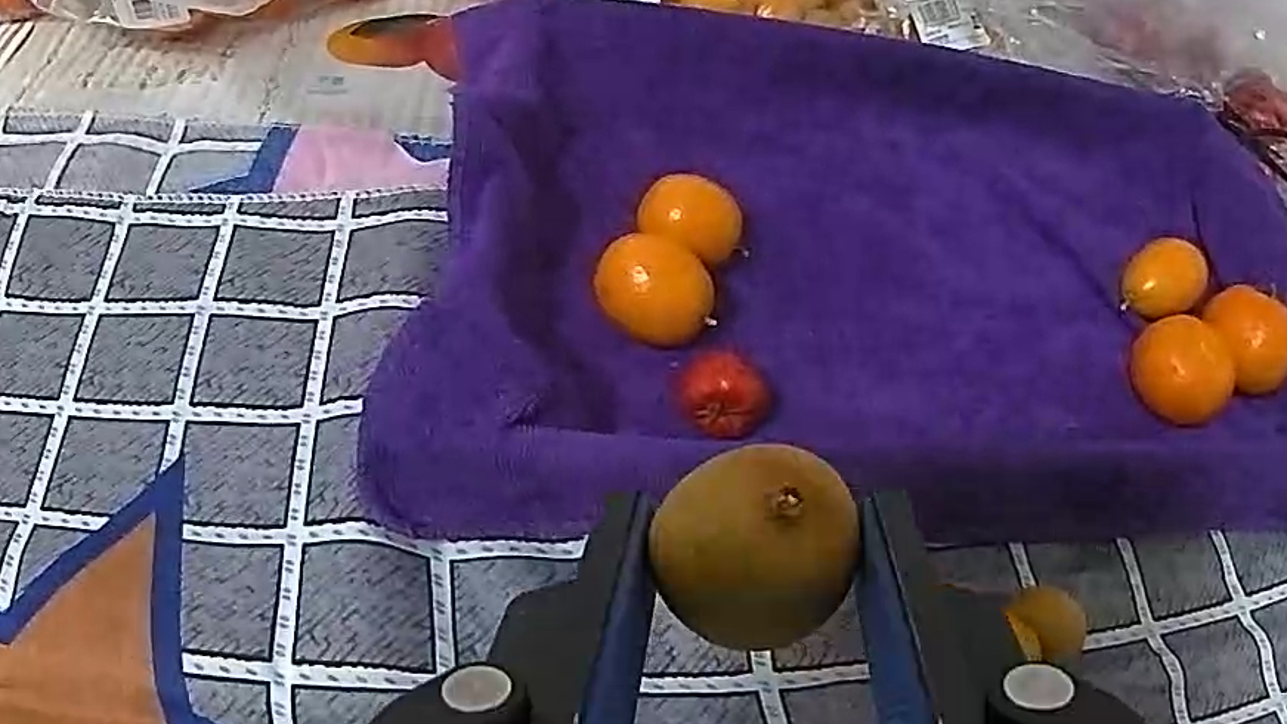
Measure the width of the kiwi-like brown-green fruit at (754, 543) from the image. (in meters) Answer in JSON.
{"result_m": 0.026}
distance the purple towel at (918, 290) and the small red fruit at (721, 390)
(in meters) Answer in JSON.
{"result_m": 0.103}
